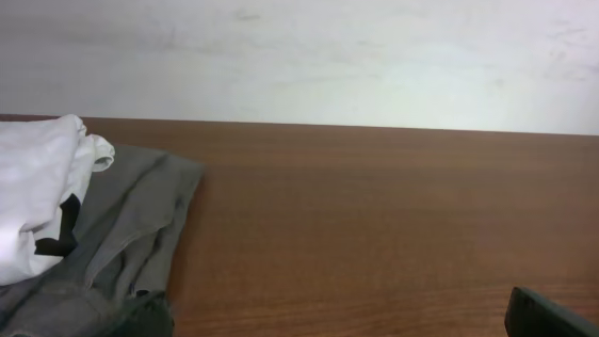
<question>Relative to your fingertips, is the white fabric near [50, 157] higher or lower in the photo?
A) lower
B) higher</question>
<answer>B</answer>
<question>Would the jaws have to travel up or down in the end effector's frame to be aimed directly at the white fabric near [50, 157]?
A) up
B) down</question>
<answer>B</answer>
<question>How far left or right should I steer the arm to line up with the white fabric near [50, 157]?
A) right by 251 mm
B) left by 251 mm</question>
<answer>B</answer>
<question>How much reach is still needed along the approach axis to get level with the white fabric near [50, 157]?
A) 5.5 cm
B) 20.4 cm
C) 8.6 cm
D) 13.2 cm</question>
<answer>B</answer>
